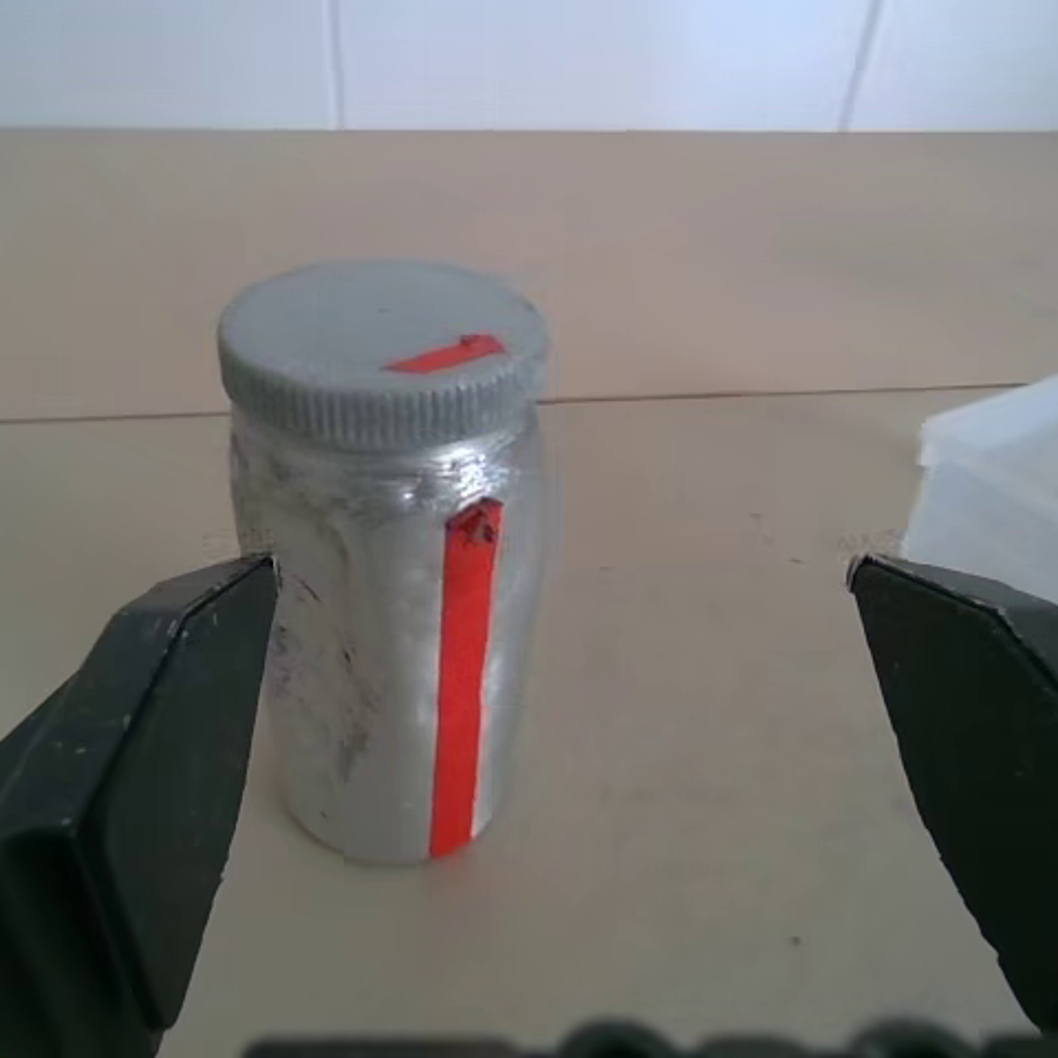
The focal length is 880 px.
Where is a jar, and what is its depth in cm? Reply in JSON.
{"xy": [386, 583], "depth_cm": 14.1}
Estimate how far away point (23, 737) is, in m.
0.064
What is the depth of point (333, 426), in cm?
12.6
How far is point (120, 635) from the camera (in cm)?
7.4
